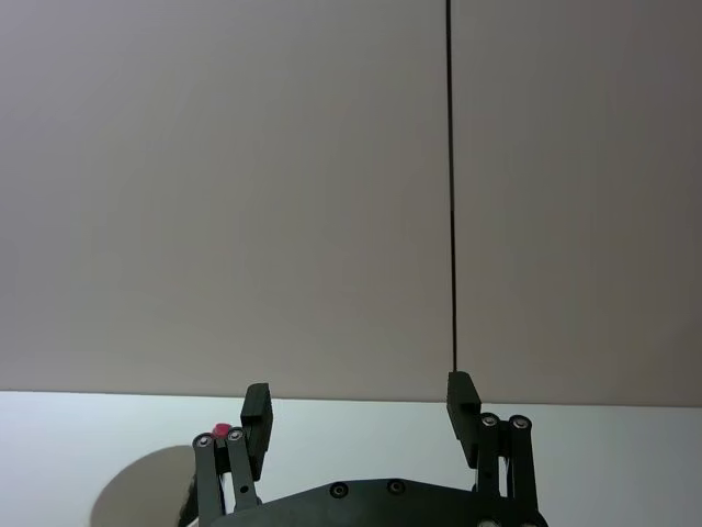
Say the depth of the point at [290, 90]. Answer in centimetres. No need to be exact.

about 41 cm

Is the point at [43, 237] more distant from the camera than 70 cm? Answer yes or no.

no

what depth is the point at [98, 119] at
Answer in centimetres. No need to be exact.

about 45 cm

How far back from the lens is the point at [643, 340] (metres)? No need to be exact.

about 0.45 m

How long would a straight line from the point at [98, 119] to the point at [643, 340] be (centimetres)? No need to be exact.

about 62 cm

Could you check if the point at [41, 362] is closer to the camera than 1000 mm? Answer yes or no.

yes

